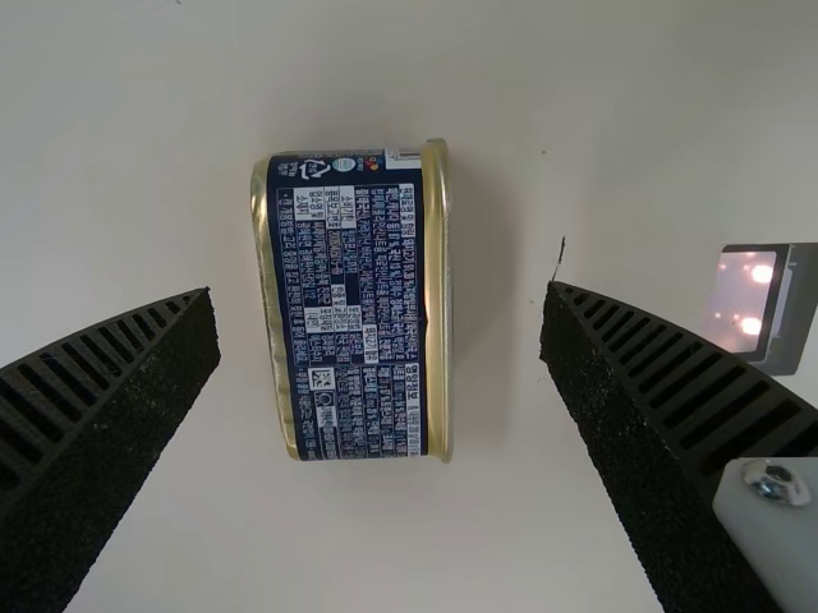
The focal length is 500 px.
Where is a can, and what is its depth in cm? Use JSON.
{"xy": [350, 224], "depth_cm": 12.8}
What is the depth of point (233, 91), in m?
0.164
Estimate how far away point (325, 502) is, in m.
0.224
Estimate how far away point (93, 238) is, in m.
0.176
